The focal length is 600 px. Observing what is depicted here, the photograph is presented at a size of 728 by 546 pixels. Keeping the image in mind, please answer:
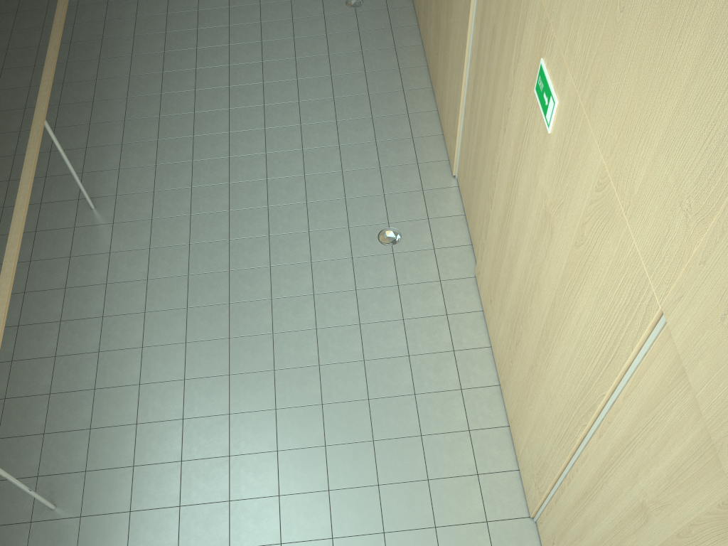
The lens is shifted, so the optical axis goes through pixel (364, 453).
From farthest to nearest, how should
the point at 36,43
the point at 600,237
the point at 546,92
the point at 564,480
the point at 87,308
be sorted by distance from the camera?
the point at 36,43
the point at 87,308
the point at 564,480
the point at 546,92
the point at 600,237

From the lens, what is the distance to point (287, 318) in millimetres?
4510

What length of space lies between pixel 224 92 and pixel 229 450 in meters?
3.75

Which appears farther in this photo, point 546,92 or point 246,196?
point 246,196

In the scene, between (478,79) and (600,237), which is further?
(478,79)

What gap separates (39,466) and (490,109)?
3.74m

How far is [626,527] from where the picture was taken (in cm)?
242

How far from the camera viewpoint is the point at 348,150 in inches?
207

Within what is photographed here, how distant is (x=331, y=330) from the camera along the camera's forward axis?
14.6ft

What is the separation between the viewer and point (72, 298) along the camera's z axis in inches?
184

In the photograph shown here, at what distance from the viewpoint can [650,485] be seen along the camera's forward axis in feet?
7.15

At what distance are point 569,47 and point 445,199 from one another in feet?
8.52

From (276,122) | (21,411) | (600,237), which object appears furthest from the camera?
(276,122)

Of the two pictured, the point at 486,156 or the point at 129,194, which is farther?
the point at 129,194

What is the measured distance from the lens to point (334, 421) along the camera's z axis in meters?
4.12

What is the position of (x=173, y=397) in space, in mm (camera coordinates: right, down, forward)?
(-1340, -395, 4257)

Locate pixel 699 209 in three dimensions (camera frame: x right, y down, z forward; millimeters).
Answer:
(920, -671, 1658)

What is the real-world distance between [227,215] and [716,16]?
4.12 metres

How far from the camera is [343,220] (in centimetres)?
491

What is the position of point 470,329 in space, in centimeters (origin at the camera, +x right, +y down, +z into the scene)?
(78, -90, 439)

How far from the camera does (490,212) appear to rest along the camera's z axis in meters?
3.94

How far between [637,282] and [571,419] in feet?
2.91

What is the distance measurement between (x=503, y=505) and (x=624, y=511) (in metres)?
1.40
